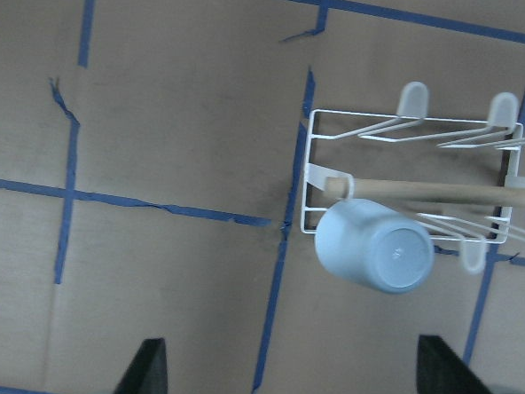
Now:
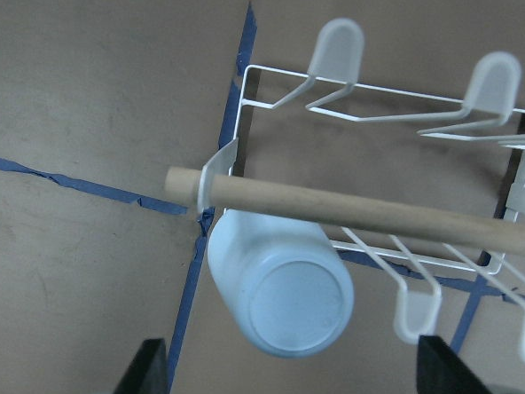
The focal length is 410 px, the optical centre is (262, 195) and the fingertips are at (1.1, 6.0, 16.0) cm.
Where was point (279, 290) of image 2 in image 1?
[389, 248]
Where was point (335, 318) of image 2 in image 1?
[424, 264]
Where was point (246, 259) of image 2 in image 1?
[365, 232]
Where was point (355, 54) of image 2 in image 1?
[424, 101]
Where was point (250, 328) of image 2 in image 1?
[375, 275]
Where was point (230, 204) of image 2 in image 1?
[365, 196]
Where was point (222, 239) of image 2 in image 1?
[330, 229]
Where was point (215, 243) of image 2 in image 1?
[323, 233]
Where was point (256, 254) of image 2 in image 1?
[371, 228]
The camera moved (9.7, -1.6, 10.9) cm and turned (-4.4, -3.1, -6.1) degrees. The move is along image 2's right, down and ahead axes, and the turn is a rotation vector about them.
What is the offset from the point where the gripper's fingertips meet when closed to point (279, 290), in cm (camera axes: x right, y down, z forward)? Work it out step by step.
In image 1: (389, 248)
Lens distortion: small
With the camera's turn undone = (389, 248) rotated by (4.4, 3.1, 6.1) degrees = (408, 231)
Parallax in x = 408 - 279 = 129 px
Pixels from centre = 408 - 262 = 146 px
Depth = (focal length * move right - pixels from centre * move ahead) / parallax = (410 * 9.7 - 146 * 10.9) / 129 = (3977 - 1591.4) / 129 = 2385.6 / 129 = 18.5 cm
Right of the camera = (x - centre x) * depth / focal length = (279 - 262) * 18.5 / 410 = 0.8 cm
Down from the camera = (y - centre y) * depth / focal length = (290 - 195) * 18.5 / 410 = 4.3 cm
From the fingertips = (right, down, depth) - fingertips = (0.8, 4.3, 18.5) - (1.1, 6.0, 16.0) = (-0.3, -1.7, 2.5) cm
Would the fingertips close on that exact spot? no
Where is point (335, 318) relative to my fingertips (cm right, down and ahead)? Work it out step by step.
In image 1: (424, 264)
Lens distortion: small
With the camera's turn undone = (424, 264) rotated by (4.4, 3.1, 6.1) degrees = (441, 251)
Parallax in x = 441 - 335 = 106 px
Pixels from centre = 441 - 262 = 179 px
Depth = (focal length * move right - pixels from centre * move ahead) / parallax = (410 * 9.7 - 179 * 10.9) / 106 = (3977 - 1951.1) / 106 = 2025.9 / 106 = 19.1 cm
Right of the camera = (x - centre x) * depth / focal length = (335 - 262) * 19.1 / 410 = 3.4 cm
Down from the camera = (y - centre y) * depth / focal length = (318 - 195) * 19.1 / 410 = 5.7 cm
From the fingertips = (right, down, depth) - fingertips = (3.4, 5.7, 19.1) - (1.1, 6.0, 16.0) = (2.3, -0.3, 3.1) cm
Would the fingertips close on that exact spot? no
